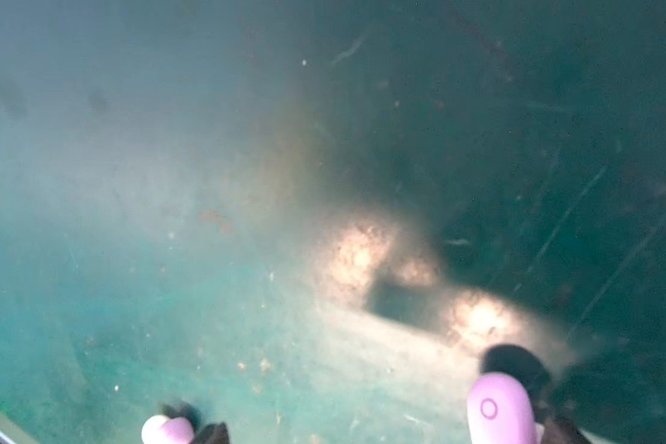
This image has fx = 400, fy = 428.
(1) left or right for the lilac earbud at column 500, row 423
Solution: right
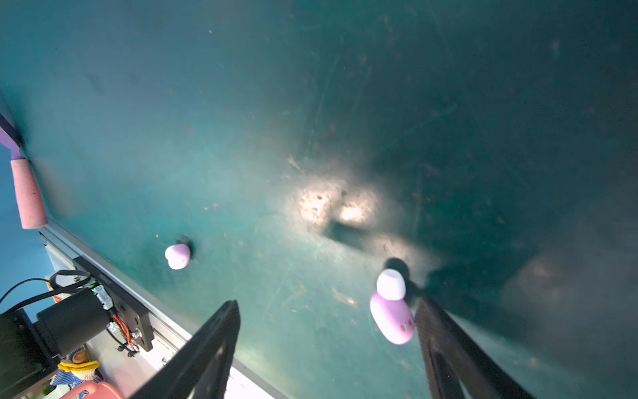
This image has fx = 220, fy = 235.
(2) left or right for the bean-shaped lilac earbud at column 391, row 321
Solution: right
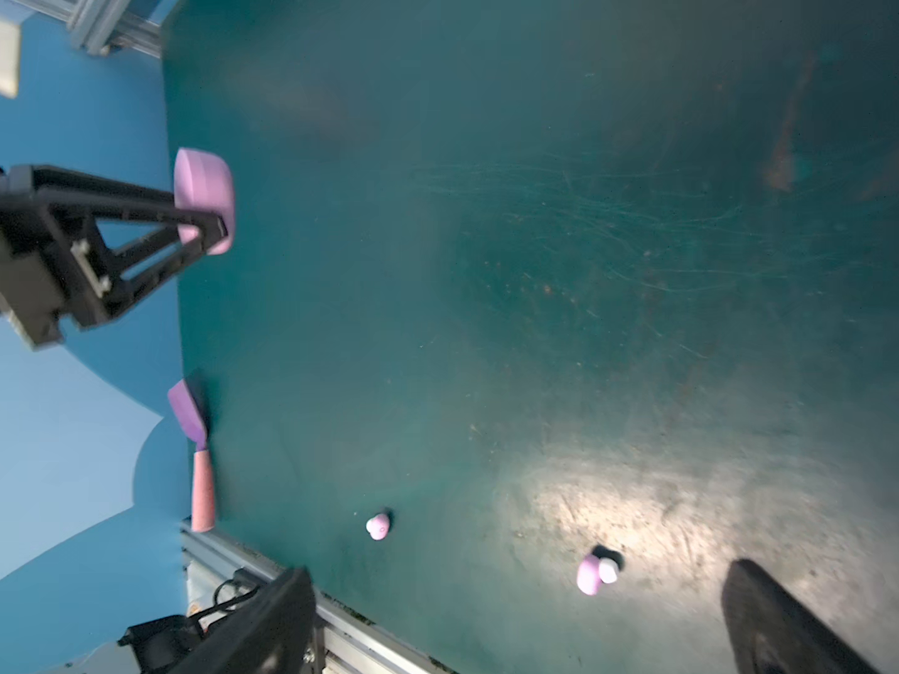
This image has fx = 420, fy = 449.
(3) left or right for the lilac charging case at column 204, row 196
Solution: left
